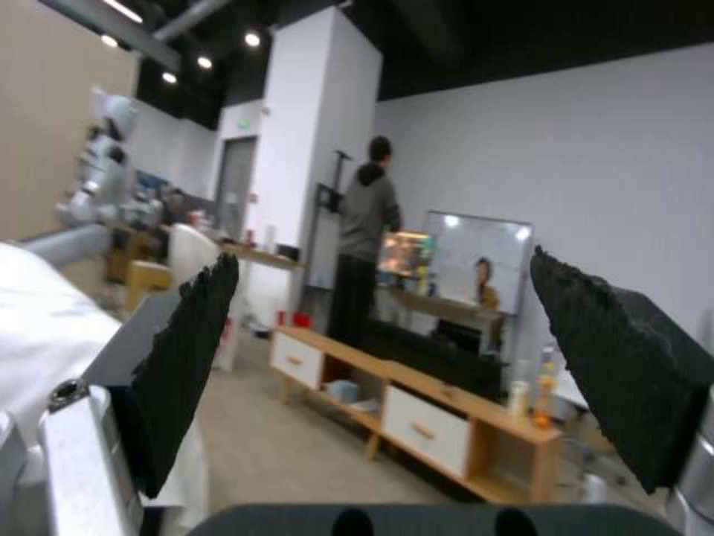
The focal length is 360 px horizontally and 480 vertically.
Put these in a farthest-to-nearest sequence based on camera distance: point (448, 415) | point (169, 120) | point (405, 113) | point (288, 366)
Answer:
point (169, 120), point (405, 113), point (288, 366), point (448, 415)

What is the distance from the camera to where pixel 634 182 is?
12.396 ft

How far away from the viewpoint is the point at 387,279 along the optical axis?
3.561 meters

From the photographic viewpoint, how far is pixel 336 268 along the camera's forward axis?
9.712 ft

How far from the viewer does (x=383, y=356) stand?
2.231 m

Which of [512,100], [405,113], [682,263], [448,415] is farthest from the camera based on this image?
[405,113]

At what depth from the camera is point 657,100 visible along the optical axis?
12.284 ft

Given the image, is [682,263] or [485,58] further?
[485,58]

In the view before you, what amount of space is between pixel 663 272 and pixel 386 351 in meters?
3.117

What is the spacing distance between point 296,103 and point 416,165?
1941mm

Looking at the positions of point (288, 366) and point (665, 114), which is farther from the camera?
point (665, 114)

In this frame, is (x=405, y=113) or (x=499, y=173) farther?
(x=405, y=113)

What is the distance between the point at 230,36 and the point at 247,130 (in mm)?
1213

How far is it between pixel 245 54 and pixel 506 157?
5.112m

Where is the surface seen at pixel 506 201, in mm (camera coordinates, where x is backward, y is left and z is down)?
(-4607, -1853, -597)

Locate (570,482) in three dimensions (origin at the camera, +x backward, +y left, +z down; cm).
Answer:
(-231.9, -134.7, 106.0)

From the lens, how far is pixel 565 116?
427.5cm

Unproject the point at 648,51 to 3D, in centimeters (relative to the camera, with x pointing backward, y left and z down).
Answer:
(-381.7, -302.5, -167.1)

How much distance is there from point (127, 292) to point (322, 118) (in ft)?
8.464

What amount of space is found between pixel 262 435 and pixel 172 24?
5996 mm

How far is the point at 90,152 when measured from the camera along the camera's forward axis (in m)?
2.204

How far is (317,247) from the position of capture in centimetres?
448.2

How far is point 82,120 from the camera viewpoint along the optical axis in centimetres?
291.9
